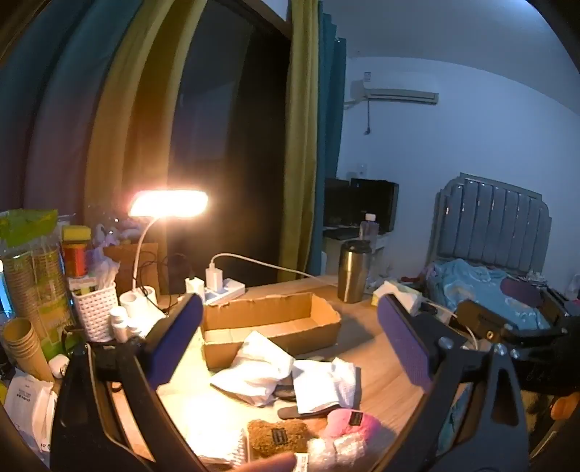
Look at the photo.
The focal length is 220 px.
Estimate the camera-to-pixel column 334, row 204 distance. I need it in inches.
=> around 71.1 in
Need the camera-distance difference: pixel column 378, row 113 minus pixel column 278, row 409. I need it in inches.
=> around 67.7 in
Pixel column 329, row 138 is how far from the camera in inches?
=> around 65.3 in
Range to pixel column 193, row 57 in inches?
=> around 29.0 in
